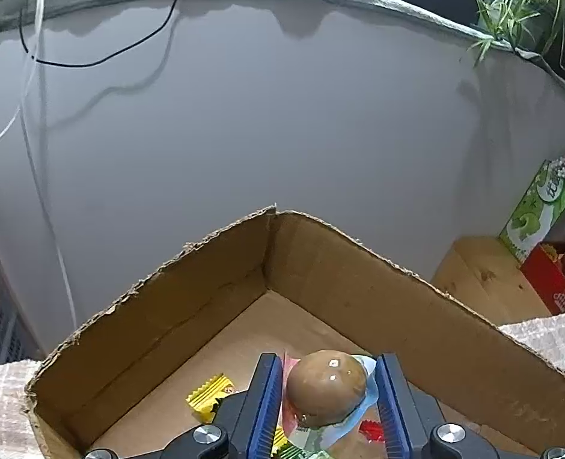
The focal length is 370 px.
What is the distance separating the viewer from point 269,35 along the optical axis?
1.485ft

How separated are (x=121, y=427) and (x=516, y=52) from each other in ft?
2.393

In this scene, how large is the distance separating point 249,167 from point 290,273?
377 millimetres

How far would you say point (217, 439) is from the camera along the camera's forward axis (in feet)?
0.239

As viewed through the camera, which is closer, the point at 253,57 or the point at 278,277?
the point at 278,277

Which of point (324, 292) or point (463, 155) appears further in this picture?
point (463, 155)

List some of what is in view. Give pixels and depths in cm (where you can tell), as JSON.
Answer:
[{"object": "packaged brown egg", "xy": [327, 396], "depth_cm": 10.4}, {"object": "yellow candy", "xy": [210, 396]}, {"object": "open cardboard box", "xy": [397, 315], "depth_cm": 19.2}]

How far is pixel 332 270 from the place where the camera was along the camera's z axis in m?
0.206

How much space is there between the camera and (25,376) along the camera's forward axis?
0.158m

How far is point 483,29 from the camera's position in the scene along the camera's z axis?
1.549 ft

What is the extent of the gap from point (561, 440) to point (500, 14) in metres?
0.535

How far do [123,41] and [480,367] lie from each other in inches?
20.42

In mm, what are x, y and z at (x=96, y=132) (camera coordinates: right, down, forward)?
(-275, -146, 482)

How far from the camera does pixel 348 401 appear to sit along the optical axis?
105 mm

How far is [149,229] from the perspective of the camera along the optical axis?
604 mm

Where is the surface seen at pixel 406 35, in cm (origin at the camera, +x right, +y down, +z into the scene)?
(17.3, -29.5, 47.7)

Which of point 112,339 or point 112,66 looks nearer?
point 112,339

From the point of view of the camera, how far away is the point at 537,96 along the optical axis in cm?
56.9
